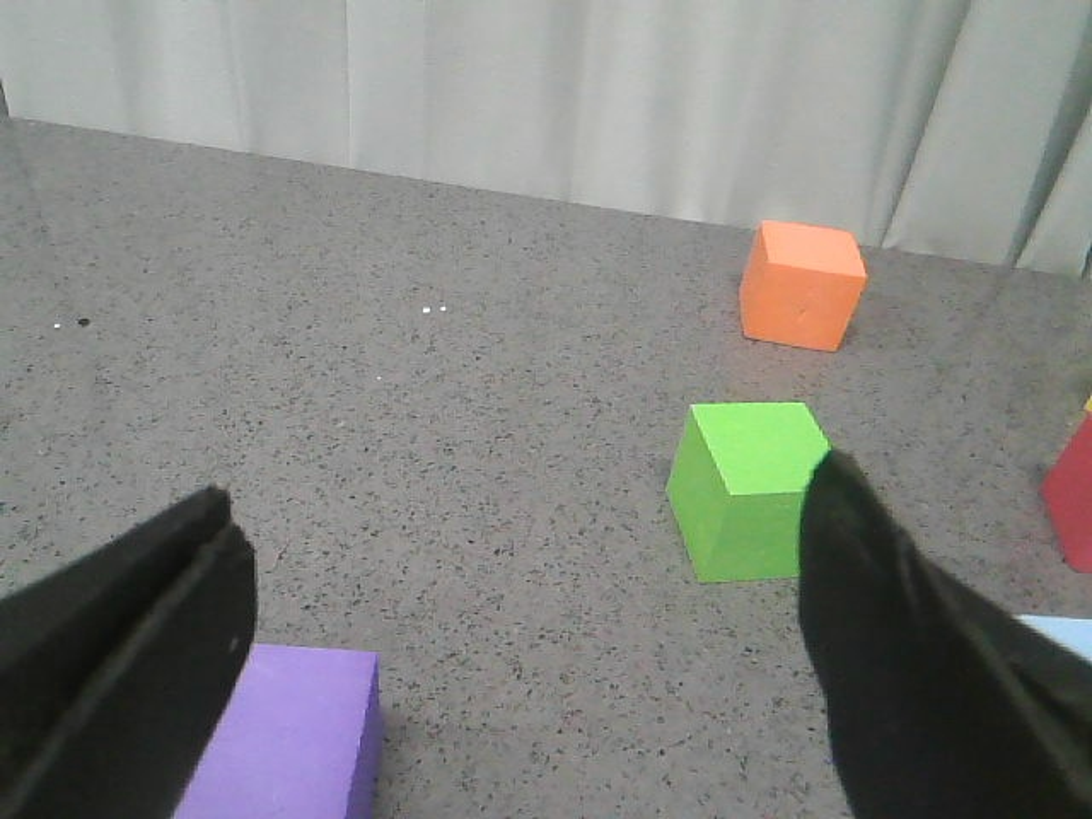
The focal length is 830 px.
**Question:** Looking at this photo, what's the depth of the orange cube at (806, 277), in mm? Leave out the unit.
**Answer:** 532

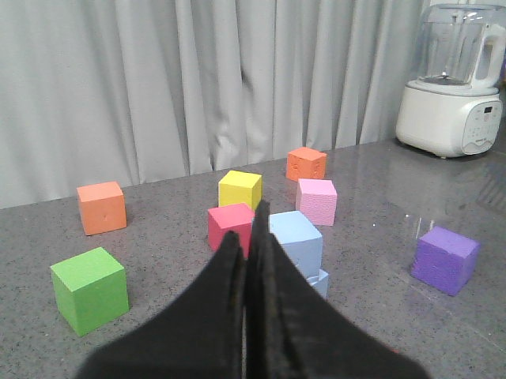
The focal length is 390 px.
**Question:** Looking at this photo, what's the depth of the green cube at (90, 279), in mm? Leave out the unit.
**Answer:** 424

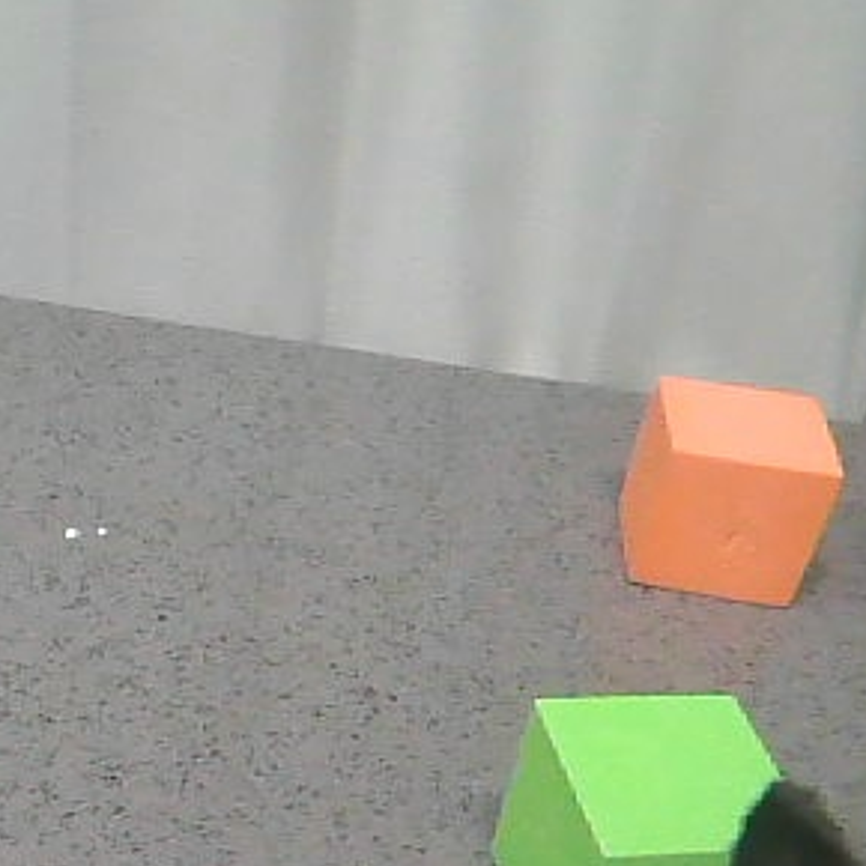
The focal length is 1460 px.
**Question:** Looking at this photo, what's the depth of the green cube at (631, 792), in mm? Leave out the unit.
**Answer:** 384

